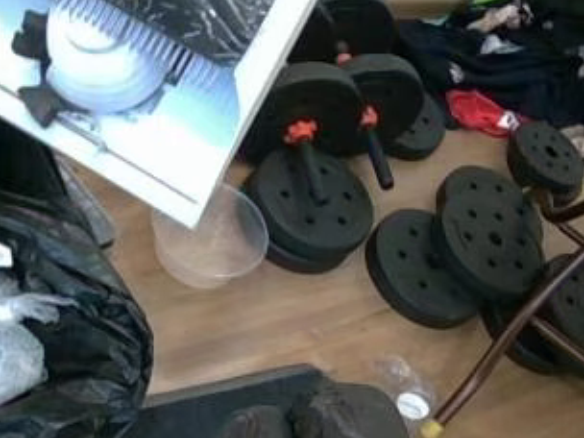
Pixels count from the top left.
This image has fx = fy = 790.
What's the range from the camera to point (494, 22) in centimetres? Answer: 162.4 centimetres
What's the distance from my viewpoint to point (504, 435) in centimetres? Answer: 116.3 centimetres
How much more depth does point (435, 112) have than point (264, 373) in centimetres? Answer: 45.6 centimetres
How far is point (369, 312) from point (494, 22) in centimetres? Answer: 74.8 centimetres
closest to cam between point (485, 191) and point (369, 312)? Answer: Point (369, 312)
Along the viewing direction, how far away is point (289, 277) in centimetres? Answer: 116.2 centimetres
